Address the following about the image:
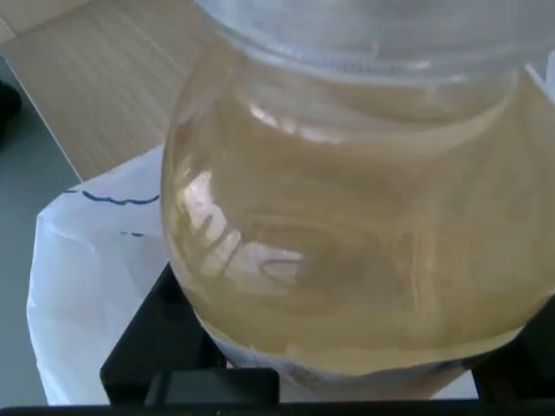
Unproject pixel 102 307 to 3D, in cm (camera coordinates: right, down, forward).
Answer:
(-6.9, 4.0, 15.5)

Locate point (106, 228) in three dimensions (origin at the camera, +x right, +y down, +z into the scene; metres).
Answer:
(-0.069, 0.008, 0.159)

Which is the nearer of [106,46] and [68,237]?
[68,237]

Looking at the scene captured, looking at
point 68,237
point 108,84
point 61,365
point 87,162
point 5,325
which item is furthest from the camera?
point 5,325

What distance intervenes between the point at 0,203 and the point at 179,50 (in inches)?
49.41

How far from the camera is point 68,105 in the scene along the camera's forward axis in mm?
368

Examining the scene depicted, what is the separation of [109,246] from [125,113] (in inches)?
8.63

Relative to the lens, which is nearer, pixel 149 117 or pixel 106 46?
pixel 149 117

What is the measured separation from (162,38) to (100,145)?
15.1cm

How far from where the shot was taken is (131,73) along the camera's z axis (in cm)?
38.0

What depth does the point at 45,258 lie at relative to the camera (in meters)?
0.147

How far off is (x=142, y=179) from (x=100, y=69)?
29.1 centimetres

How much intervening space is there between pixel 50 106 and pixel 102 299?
29.1 cm

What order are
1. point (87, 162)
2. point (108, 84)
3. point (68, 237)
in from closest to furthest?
point (68, 237) → point (87, 162) → point (108, 84)

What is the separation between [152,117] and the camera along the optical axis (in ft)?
1.106

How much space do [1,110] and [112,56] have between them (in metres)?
1.351

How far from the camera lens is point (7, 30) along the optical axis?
458 mm

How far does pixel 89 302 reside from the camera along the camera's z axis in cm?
15.1

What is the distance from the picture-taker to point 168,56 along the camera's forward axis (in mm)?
387

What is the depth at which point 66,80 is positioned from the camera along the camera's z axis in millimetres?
393

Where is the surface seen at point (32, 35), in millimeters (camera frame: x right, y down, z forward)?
(-285, -202, 460)

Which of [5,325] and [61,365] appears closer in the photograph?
[61,365]

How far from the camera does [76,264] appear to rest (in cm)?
15.1
